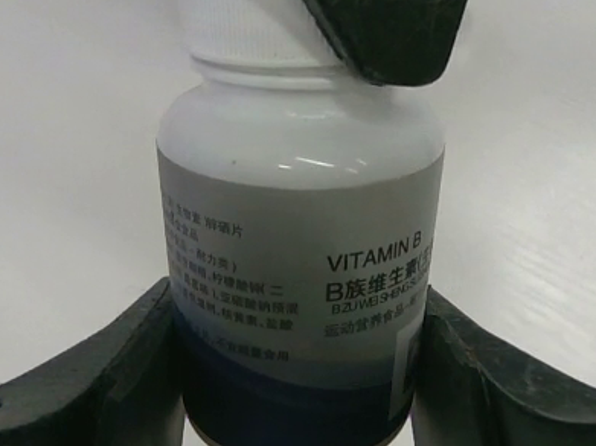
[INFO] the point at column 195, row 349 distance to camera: 10.8 centimetres
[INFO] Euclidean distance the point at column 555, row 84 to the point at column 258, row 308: 24.0 centimetres
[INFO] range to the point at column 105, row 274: 33.8 centimetres
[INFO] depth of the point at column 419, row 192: 9.5 centimetres
